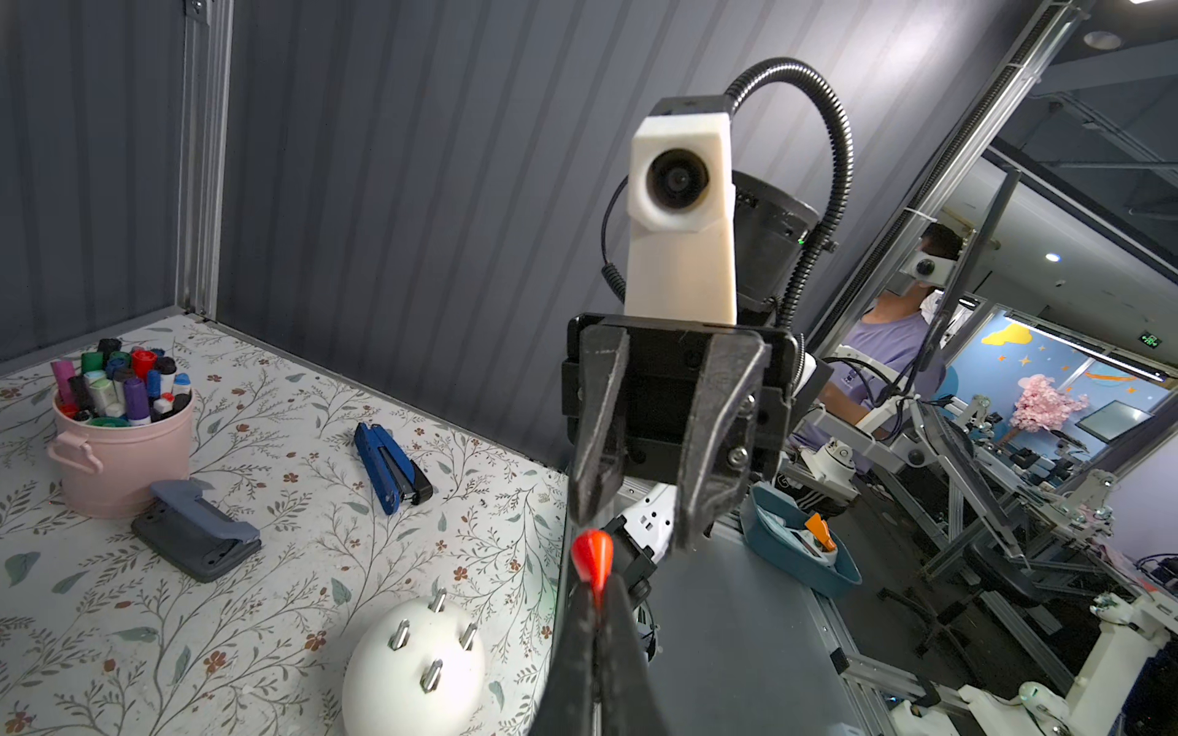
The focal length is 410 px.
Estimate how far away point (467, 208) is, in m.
0.66
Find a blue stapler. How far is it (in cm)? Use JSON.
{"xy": [391, 468], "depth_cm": 59.4}
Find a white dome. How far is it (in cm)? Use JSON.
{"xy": [413, 682], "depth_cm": 32.9}
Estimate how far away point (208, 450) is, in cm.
51.8
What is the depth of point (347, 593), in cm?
46.0
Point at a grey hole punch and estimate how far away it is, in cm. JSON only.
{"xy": [197, 532], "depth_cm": 42.8}
